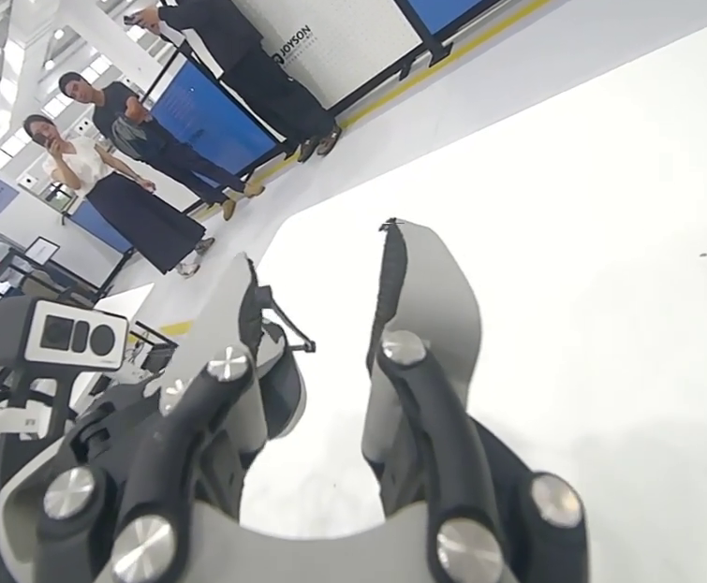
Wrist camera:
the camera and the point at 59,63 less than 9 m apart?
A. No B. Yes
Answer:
B
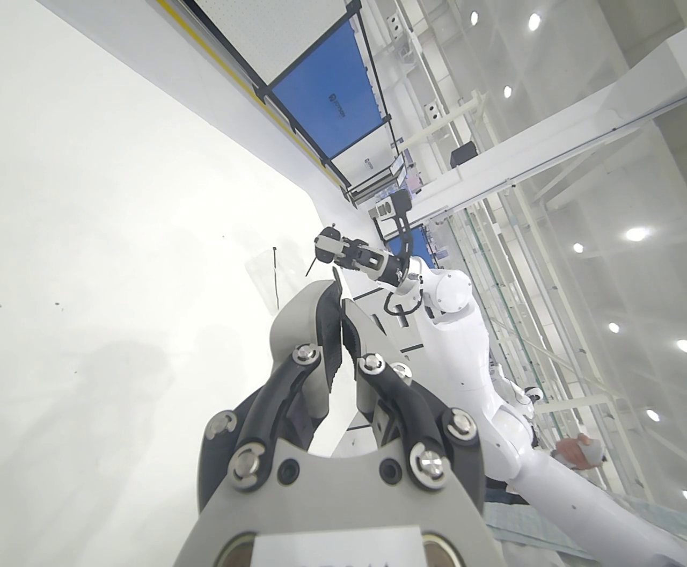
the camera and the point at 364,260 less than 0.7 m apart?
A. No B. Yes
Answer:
B
